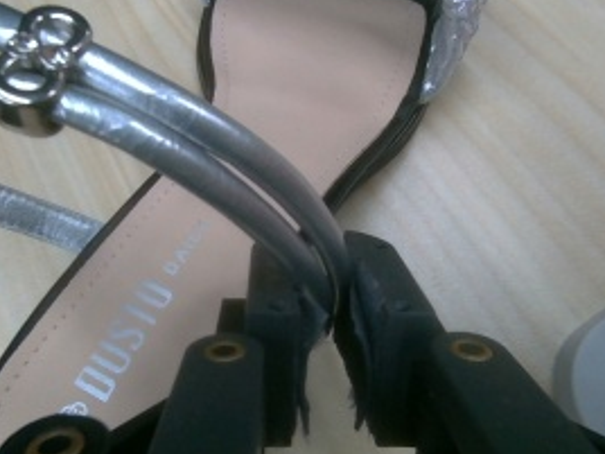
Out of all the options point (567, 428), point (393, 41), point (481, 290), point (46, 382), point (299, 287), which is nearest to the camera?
point (567, 428)

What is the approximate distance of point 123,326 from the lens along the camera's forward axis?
0.385 feet

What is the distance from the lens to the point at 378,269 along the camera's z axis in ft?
0.29

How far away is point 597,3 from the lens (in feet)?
0.58

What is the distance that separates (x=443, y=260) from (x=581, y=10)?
0.10 metres

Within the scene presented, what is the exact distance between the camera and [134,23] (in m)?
0.20

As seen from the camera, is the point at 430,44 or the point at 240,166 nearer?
the point at 240,166

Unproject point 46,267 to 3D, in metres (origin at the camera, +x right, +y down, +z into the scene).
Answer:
(-0.091, 0.014, 0.168)

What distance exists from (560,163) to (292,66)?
0.10m

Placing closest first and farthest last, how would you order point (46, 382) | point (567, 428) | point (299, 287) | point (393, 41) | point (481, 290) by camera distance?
point (567, 428) → point (299, 287) → point (46, 382) → point (481, 290) → point (393, 41)

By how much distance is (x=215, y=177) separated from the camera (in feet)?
0.23

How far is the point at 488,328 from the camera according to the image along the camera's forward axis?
5.74 inches

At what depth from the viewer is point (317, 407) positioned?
0.14m

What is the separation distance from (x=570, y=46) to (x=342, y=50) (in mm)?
77

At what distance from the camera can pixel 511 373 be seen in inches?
2.62

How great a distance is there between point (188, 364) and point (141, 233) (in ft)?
0.24

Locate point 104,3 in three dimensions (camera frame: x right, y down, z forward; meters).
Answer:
(-0.084, -0.095, 0.205)

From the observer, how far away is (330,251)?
8.8 centimetres

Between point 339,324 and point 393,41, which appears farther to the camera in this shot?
point 393,41

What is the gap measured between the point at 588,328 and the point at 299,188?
0.344 feet

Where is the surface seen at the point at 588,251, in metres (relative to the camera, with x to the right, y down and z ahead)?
(0.085, 0.007, 0.151)

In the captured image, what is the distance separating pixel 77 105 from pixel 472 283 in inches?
4.89

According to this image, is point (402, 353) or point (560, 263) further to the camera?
point (560, 263)
